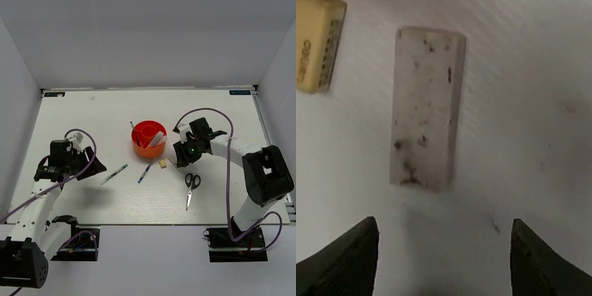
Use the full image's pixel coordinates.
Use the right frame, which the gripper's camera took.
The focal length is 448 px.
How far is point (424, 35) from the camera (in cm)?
13.8
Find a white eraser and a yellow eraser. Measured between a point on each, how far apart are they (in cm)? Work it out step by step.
White eraser: pixel (427, 108), depth ≈ 14.7 cm
Yellow eraser: pixel (302, 47), depth ≈ 14.8 cm
Offset across the image ≈ 4.7 cm
Depth offset = 14.8 − 14.7 = 0.1 cm
Total distance = √(offset across the image² + depth offset²) = √(4.7² + 0.1²) = 4.7 cm
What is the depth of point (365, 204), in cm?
17.9
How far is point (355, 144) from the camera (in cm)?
17.0
